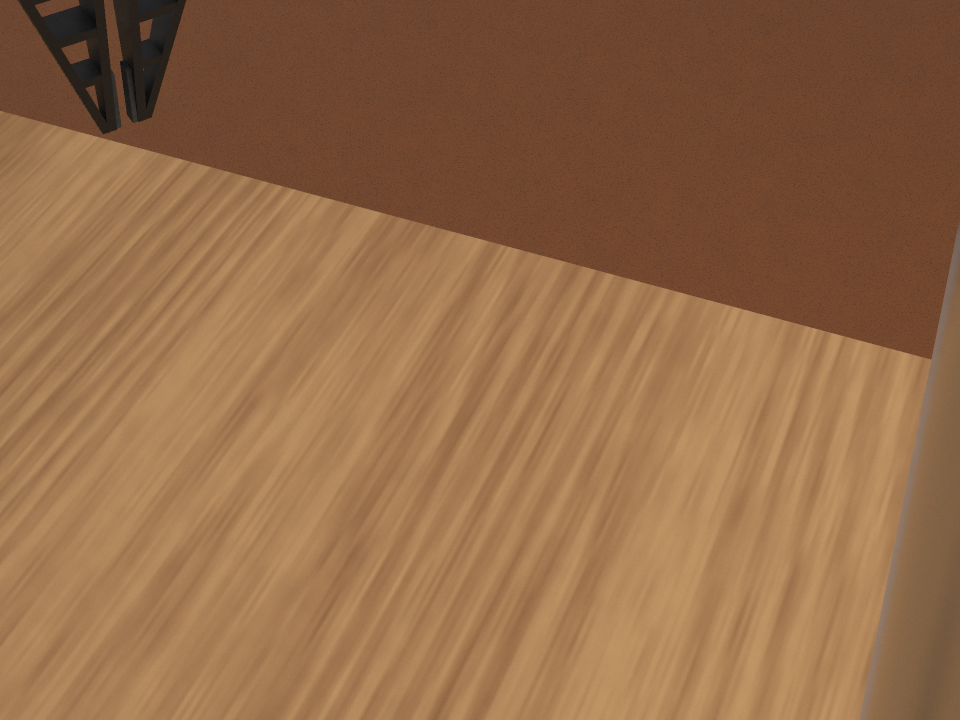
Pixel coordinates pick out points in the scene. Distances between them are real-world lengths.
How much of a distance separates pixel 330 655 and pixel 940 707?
1.770 ft

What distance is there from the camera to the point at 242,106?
2.526m

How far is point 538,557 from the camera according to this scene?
69.8 cm

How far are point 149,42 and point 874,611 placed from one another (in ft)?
1.273

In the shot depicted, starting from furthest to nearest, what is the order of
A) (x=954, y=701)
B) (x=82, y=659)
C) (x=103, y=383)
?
(x=103, y=383), (x=82, y=659), (x=954, y=701)

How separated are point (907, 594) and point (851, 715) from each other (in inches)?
20.89

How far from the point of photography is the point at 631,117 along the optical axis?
8.302 feet

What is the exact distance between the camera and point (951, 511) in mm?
125

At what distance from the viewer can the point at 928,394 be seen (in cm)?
12.9

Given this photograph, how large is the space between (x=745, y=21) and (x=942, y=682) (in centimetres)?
271.2

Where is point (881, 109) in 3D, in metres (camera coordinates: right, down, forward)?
(0.626, -0.390, 2.564)

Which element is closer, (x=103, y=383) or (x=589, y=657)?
(x=589, y=657)

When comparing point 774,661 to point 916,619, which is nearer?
point 916,619

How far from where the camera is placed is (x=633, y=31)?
2716 millimetres

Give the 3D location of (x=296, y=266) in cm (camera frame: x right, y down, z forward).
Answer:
(-9.3, -4.8, 83.7)

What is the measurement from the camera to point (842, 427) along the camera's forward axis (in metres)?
0.761

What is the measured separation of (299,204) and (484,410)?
7.21 inches

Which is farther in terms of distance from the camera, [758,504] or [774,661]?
[758,504]

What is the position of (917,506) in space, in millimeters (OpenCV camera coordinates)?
(35, 12, 133)

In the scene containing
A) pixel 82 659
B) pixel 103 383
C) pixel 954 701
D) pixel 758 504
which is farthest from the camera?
pixel 103 383

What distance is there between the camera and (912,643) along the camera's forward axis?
0.136 metres

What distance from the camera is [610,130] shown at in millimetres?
2503

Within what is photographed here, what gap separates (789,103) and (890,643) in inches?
98.61
